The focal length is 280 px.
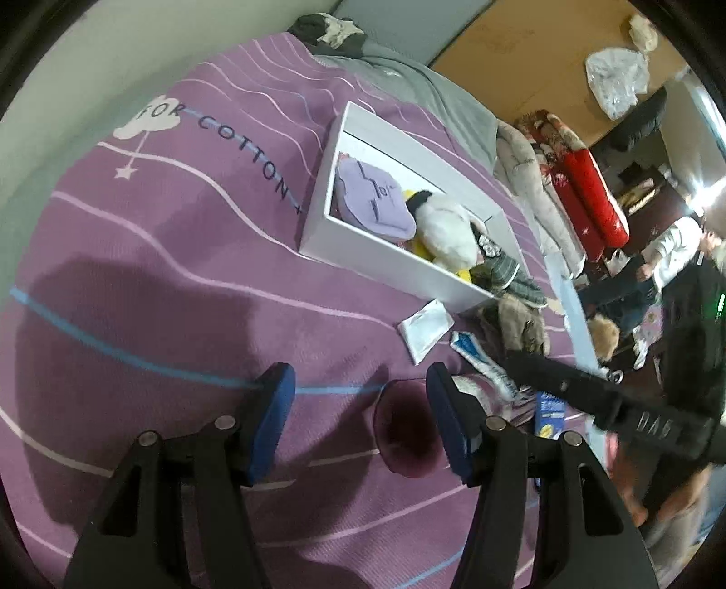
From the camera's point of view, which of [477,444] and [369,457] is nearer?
[477,444]

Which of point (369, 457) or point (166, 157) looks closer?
point (166, 157)

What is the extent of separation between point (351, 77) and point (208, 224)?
1.105 feet

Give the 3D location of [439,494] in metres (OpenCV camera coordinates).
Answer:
(0.048, 0.117, 0.132)

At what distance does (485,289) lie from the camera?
23.9 centimetres

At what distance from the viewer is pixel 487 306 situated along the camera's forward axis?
0.214 meters

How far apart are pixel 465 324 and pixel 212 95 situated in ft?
0.872

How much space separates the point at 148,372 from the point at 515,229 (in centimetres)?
48.5

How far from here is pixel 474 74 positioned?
74.0 cm

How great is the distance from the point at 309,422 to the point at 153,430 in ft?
0.215

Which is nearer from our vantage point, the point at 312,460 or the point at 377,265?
the point at 312,460

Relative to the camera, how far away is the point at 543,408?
8.56 inches

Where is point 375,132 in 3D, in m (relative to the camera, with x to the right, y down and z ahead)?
(0.018, -0.186, 0.272)

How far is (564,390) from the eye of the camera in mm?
107

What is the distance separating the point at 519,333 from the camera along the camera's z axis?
0.661 feet

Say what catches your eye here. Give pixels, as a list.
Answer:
- person [671,254]

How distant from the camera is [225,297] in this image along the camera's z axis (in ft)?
0.364

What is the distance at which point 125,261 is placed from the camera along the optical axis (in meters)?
0.079
